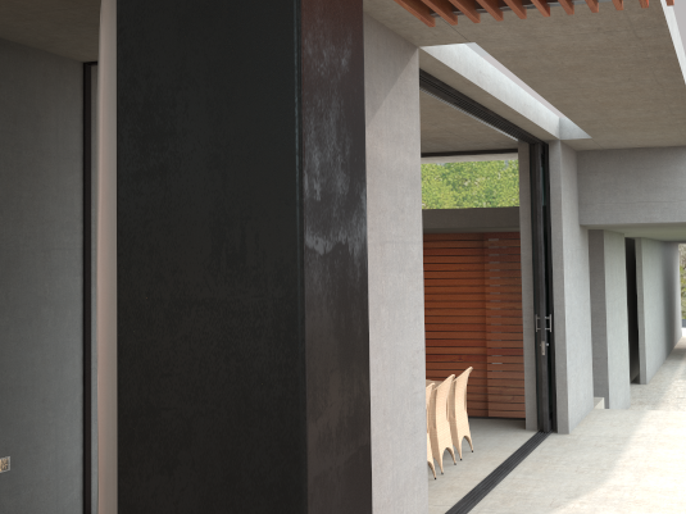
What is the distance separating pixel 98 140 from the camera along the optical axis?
435cm

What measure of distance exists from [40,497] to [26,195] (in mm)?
1820

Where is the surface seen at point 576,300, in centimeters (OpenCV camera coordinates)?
(278, 51, 1367)

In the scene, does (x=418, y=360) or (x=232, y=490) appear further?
(x=418, y=360)

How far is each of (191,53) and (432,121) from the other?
10.3m

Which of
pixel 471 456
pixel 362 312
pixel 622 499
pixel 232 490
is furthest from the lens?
pixel 471 456

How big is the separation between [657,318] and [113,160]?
79.0ft

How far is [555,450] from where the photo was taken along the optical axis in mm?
11693

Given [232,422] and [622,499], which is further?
[622,499]

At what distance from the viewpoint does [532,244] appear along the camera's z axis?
13.0 metres

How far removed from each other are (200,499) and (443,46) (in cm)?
718

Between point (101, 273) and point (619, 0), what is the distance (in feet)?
8.47

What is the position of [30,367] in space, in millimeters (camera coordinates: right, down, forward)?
(-1868, 655, 6776)

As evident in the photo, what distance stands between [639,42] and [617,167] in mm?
7082

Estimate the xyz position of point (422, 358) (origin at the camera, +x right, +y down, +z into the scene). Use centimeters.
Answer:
(48, 61, 698)

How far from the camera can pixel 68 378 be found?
23.5 feet

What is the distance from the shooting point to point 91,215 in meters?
7.43

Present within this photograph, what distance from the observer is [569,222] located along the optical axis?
13.3m

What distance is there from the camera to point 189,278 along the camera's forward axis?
677 mm

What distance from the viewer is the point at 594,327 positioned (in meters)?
16.8

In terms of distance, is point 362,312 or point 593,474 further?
point 593,474

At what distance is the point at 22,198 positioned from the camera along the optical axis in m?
6.70

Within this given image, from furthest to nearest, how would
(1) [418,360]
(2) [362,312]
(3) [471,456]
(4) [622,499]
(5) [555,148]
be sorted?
(5) [555,148]
(3) [471,456]
(4) [622,499]
(1) [418,360]
(2) [362,312]
